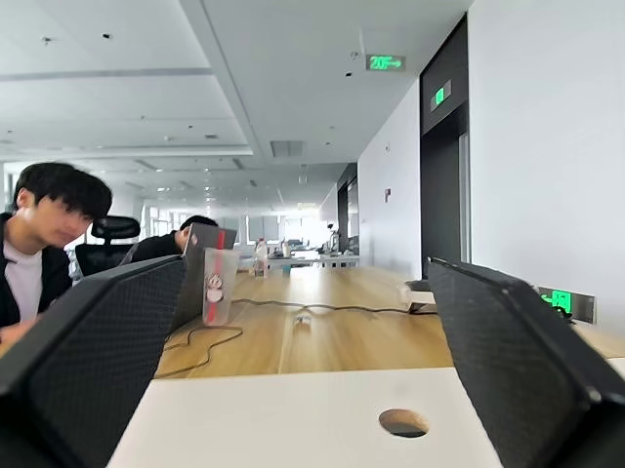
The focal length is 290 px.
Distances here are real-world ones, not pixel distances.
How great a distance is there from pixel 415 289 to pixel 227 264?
0.443 meters

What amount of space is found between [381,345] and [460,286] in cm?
50.9

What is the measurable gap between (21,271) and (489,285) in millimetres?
1034

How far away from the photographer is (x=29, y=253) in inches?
29.81

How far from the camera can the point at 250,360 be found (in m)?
0.504

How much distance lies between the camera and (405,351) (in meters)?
0.516

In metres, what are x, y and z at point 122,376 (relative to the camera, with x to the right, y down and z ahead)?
(-0.041, 0.028, 0.064)

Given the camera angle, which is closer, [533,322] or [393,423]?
[533,322]

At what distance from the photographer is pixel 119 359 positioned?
0.063 meters

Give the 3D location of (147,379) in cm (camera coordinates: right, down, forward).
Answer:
(-4.2, 3.3, 7.5)

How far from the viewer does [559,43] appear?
1160mm

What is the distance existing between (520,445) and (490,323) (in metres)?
0.023

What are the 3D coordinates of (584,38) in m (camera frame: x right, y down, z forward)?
(0.993, -0.776, 1.054)

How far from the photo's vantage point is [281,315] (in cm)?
79.1

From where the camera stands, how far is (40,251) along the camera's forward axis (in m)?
0.790

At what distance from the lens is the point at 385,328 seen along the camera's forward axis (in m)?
0.652

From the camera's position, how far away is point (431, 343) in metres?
0.549

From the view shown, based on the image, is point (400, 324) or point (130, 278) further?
point (400, 324)

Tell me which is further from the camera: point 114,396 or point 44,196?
point 44,196

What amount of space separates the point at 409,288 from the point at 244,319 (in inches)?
16.70

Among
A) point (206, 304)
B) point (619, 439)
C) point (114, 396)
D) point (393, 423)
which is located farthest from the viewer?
point (206, 304)

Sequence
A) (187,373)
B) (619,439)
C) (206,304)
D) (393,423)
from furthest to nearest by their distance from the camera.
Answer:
(206,304)
(187,373)
(393,423)
(619,439)

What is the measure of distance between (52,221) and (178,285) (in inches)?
34.61
